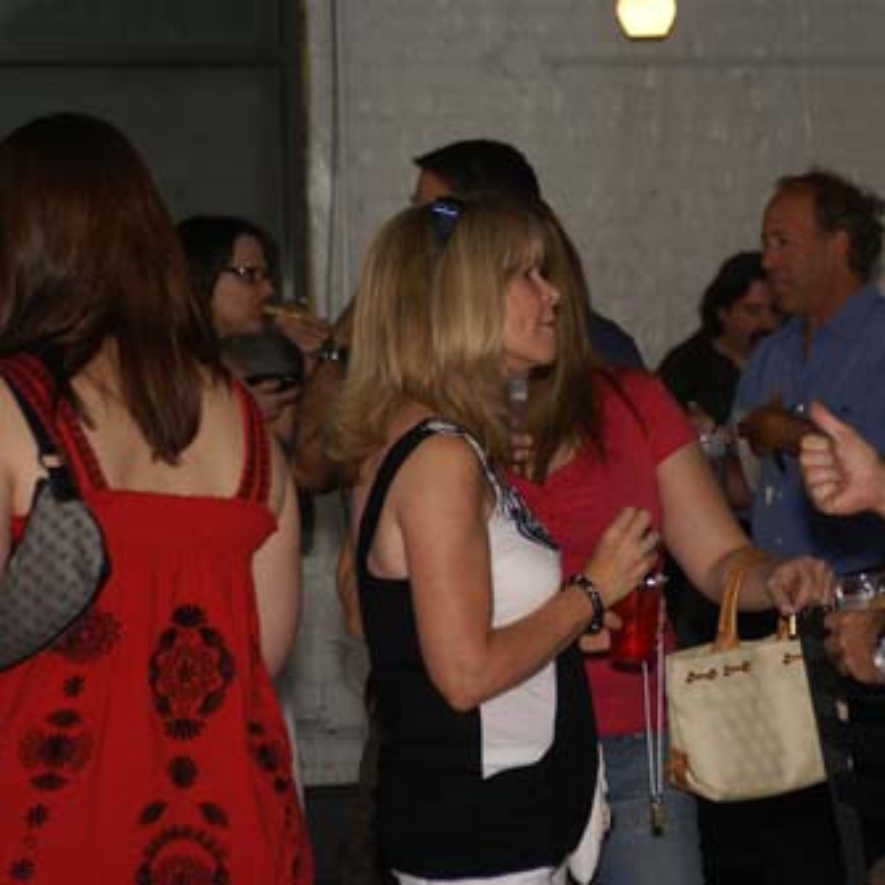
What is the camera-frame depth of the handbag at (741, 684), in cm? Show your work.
Edges: (735, 560), (777, 797)
Actual size across the view ≈ 33.1 cm
Size in the image = sqrt((777 - 735)^2 + (797 - 560)^2) = 241 px
Focal length ≈ 3860 px
Distance = focal length * actual size / size in the image = 3860 * 33.1 / 241 = 530.1 cm
